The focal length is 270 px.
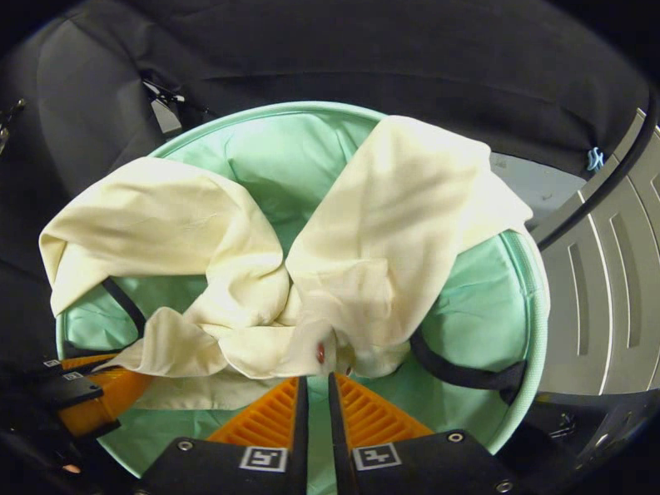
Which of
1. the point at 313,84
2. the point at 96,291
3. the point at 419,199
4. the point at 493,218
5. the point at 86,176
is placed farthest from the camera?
the point at 313,84

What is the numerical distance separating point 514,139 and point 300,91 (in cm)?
74.5

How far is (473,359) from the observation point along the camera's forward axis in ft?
0.403

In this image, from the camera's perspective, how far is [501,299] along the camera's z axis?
0.388 ft

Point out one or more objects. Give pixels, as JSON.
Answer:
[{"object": "grey panelled cabinet", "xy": [611, 284]}]

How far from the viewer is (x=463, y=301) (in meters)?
0.143

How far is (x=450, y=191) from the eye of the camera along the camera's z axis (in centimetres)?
13.4

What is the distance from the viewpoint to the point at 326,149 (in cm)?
21.1

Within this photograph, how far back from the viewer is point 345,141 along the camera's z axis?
0.200 metres

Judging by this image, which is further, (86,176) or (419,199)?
(86,176)

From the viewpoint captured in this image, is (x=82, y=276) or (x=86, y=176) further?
(x=86, y=176)

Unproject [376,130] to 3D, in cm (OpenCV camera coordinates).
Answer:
(3.2, -8.6, 15.7)

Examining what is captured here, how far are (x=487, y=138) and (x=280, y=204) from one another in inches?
33.23

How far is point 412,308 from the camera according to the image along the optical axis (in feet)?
0.480

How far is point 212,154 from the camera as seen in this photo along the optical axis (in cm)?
21.5

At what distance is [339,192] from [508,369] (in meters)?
0.159

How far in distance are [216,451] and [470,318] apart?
14.4 centimetres

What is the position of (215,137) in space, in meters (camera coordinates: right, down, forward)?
(-0.100, -0.115, 0.207)
